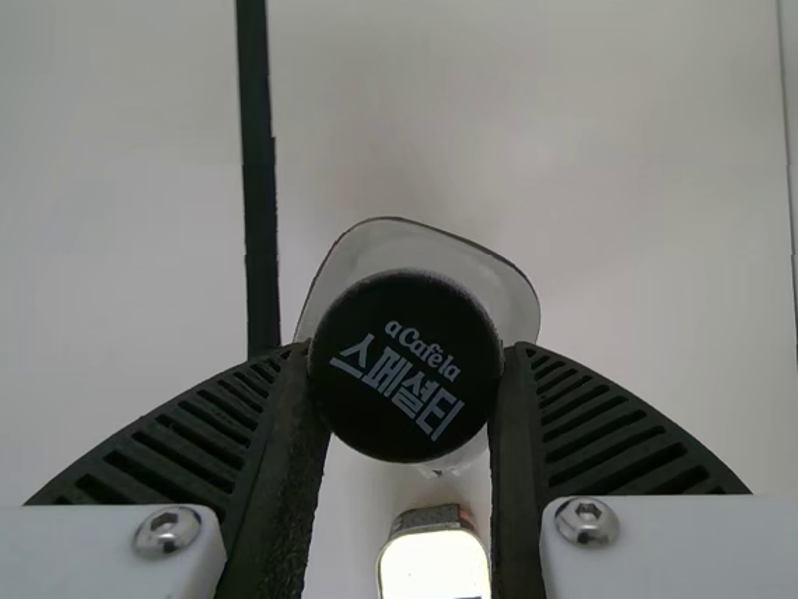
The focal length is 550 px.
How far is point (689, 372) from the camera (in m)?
0.32
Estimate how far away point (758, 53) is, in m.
0.33
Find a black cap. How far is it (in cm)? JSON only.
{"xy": [406, 360], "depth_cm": 10.5}
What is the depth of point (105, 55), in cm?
31.6
